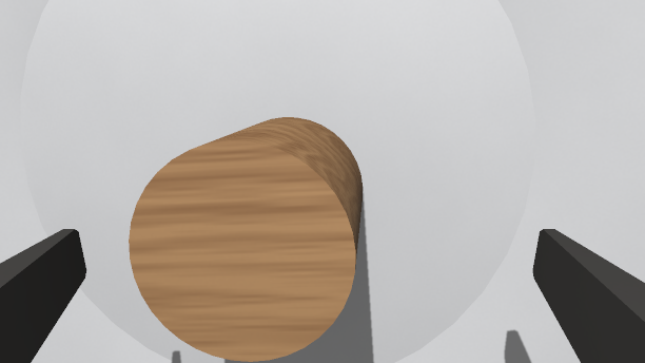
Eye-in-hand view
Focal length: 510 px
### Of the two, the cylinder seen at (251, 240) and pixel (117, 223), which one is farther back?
Pixel (117, 223).

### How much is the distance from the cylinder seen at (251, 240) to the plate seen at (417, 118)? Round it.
It's about 7 centimetres.

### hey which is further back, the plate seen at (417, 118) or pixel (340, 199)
I think the plate seen at (417, 118).

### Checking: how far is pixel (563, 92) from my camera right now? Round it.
Depth: 13 centimetres.

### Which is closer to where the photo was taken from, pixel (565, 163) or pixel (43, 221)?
I'd say pixel (565, 163).

